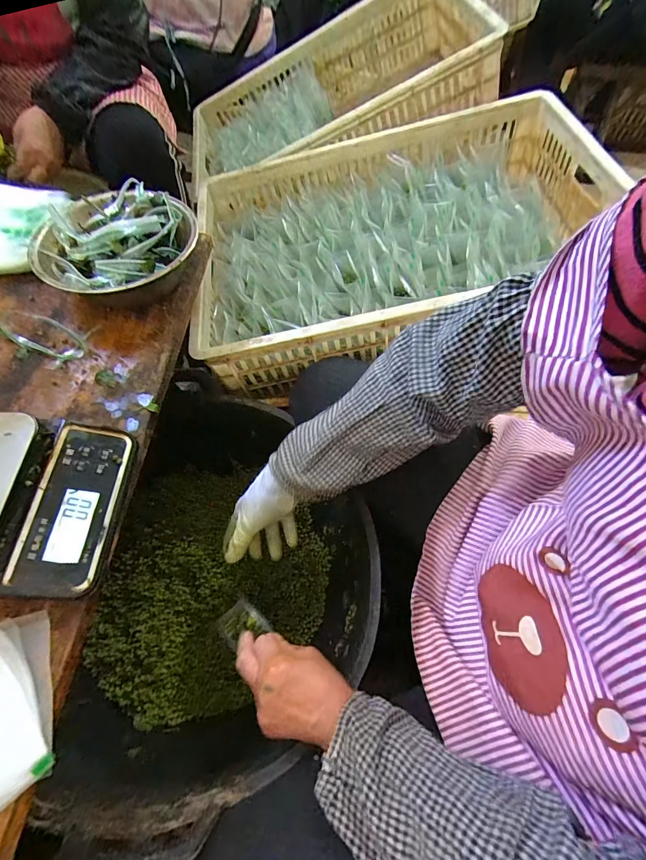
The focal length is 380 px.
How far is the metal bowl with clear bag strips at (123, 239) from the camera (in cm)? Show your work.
Edges: (30, 268), (194, 214)
True size ≈ 21.1 cm
Size in pixels = √((194 - 30)² + (268 - 214)²) = 173 px
Distance = focal length × true size / size in pixels = 380 × 21.1 / 173 = 46.3 cm
